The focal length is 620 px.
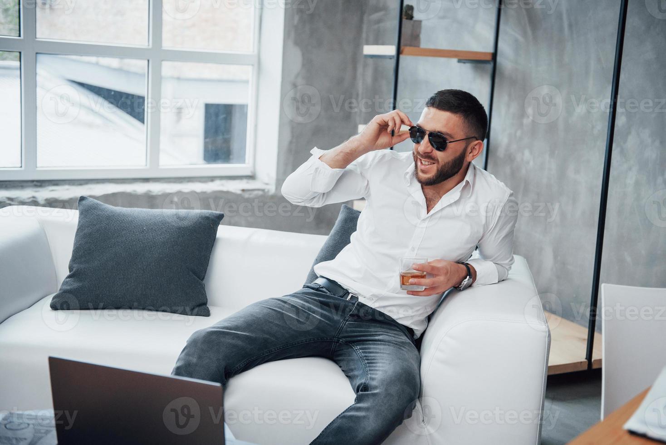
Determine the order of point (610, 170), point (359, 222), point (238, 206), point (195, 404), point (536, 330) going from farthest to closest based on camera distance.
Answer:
1. point (238, 206)
2. point (610, 170)
3. point (359, 222)
4. point (536, 330)
5. point (195, 404)

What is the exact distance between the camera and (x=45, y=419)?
4.26 feet

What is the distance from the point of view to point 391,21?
3.78 metres

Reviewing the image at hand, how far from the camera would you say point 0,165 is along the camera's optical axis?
3322 millimetres

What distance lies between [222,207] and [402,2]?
1586 millimetres

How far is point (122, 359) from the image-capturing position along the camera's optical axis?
72.9 inches

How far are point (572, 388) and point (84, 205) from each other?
2.13 metres

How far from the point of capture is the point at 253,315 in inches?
72.4

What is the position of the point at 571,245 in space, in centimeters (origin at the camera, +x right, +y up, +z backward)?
(120, -12, -312)

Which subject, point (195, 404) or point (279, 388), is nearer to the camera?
point (195, 404)

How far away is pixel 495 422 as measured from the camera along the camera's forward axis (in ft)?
5.30

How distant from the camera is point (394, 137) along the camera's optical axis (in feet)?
6.56

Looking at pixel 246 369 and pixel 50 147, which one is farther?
pixel 50 147

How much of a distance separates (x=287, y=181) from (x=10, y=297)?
99 centimetres

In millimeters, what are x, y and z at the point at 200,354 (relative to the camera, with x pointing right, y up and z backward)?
(-356, -354, -1662)

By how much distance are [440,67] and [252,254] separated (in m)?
2.04

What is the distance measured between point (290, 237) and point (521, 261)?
2.80 feet

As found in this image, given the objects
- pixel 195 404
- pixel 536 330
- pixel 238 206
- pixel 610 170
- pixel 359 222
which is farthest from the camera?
pixel 238 206

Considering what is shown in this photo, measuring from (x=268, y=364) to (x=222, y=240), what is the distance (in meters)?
0.68

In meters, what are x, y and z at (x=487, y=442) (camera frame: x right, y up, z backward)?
(0.41, -0.58, -1.63)

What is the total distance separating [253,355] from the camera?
1.75 metres

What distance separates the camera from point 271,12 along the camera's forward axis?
3697 millimetres

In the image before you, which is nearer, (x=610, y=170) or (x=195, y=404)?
(x=195, y=404)
